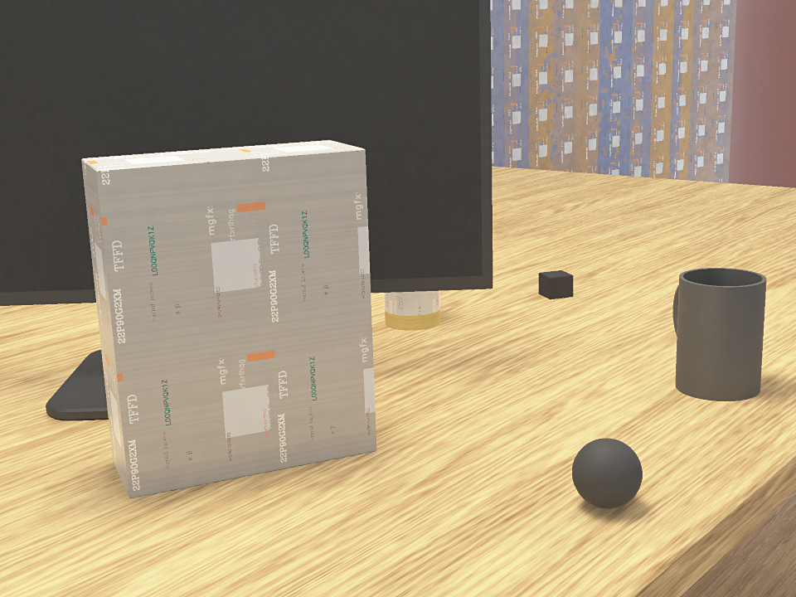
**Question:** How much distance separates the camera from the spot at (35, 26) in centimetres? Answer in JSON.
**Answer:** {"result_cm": 84}

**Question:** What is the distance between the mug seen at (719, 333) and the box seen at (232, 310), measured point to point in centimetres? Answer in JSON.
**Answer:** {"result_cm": 38}

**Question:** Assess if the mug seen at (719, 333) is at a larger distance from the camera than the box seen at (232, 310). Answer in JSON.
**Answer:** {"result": true}

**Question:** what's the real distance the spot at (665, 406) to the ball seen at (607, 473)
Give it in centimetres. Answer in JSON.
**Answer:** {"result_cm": 21}

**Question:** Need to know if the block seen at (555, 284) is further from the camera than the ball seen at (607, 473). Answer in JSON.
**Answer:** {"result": true}

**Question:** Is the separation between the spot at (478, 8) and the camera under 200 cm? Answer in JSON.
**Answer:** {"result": true}

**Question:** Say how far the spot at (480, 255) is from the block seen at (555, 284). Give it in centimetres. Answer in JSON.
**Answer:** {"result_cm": 28}

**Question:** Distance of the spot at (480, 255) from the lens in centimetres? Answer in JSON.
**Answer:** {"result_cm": 89}

